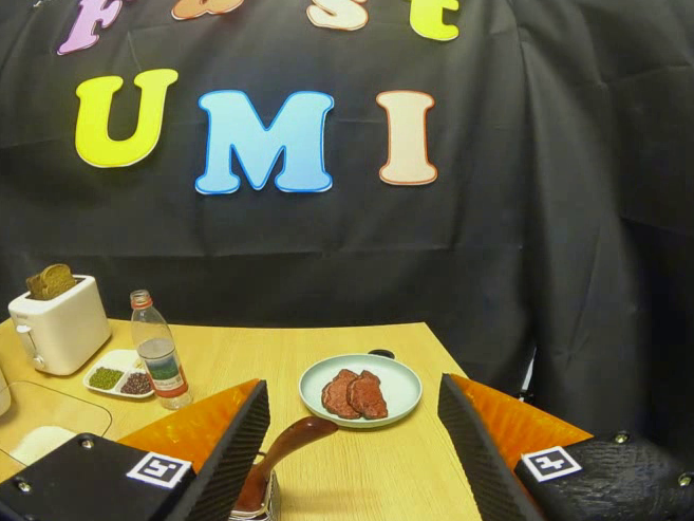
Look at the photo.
Estimate, in the real 3D scene, the distance from the wooden spoon at [308, 431] to pixel [331, 373]. [inches]
Answer: 13.1 inches.
Distance of the wooden spoon at [308, 431] from the lens? [inches]
Answer: 9.1 inches.
What depth would a depth sensor at the camera report for pixel [348, 378]? [inches]
Answer: 20.7 inches.
